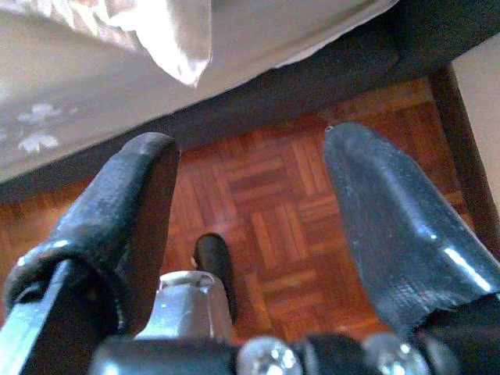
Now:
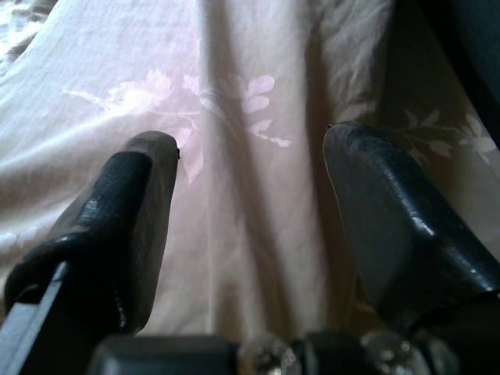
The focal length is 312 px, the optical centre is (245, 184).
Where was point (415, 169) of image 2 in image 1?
on the gripper
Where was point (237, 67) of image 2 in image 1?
out of view
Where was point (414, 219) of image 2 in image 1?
on the gripper
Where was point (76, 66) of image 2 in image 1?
out of view
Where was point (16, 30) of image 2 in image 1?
out of view
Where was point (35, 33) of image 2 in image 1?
out of view
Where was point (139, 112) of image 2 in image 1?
out of view
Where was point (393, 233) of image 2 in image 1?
on the gripper
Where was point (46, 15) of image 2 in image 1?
out of view
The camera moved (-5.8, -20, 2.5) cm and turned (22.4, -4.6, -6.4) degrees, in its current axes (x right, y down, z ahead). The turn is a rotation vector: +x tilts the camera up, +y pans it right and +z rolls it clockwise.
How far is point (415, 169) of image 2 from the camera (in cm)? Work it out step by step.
In image 1: it moves with the camera, so can't triangulate
Estimated depth ≈ 6.3 cm
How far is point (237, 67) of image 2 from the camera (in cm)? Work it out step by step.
In image 1: out of view, so can't triangulate
Estimated depth ≈ 21.1 cm
